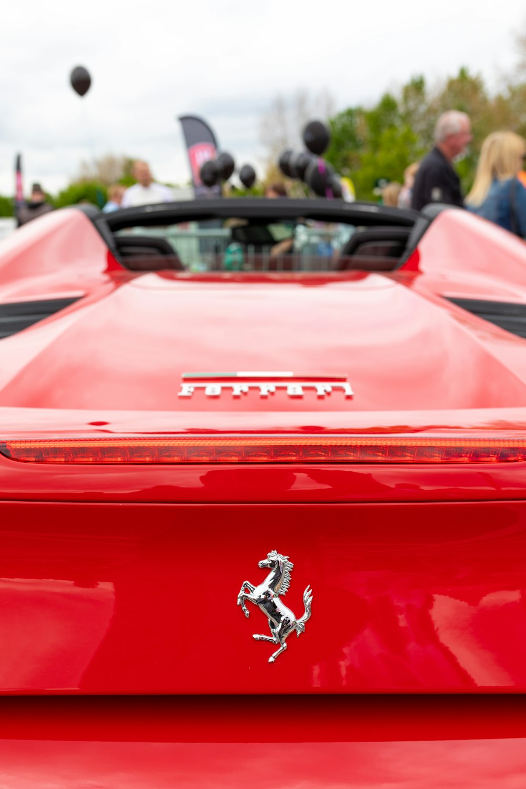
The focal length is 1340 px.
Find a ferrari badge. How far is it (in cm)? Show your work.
Location: (273, 602)
Edge pixels: (268, 553), (283, 651)
Apparent size = sqrt((283 - 268)**2 + (651 - 553)**2) = 99 px
Real size ~ 9.3 cm
Depth = focal length * real size / apparent size = 1340 * 9.3 / 99 = 125.9 cm
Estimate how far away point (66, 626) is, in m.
1.268
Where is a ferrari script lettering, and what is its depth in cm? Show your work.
Location: (267, 389)
Edge pixels: (178, 392), (351, 389)
Apparent size = sqrt((351 - 178)**2 + (392 - 389)**2) = 173 px
Real size ~ 17.0 cm
Depth = focal length * real size / apparent size = 1340 * 17.0 / 173 = 131.7 cm
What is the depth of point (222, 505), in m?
1.253
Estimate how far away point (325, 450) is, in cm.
125.4
